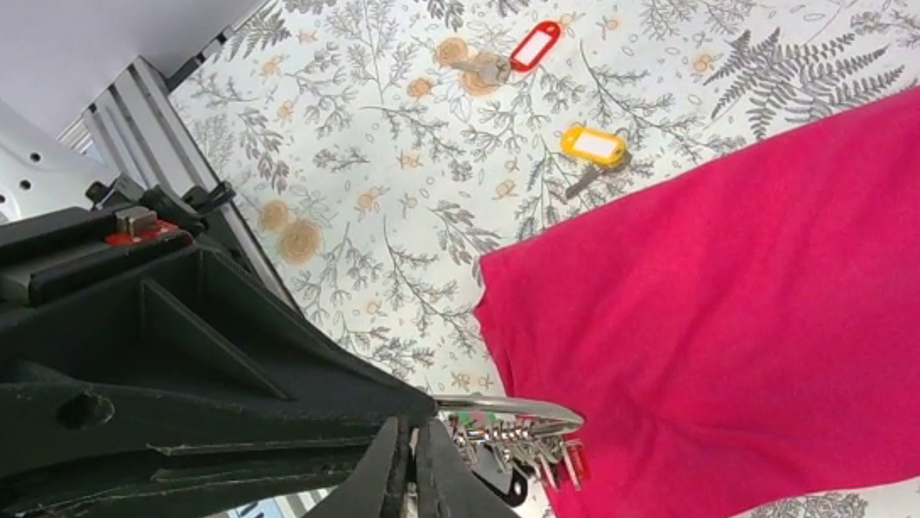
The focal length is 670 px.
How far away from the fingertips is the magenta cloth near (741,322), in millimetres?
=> The fingertips are 312 millimetres from the magenta cloth near (741,322).
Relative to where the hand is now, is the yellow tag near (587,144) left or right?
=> Right for the yellow tag near (587,144).
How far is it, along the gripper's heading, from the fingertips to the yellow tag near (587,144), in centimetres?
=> 33.7 centimetres.
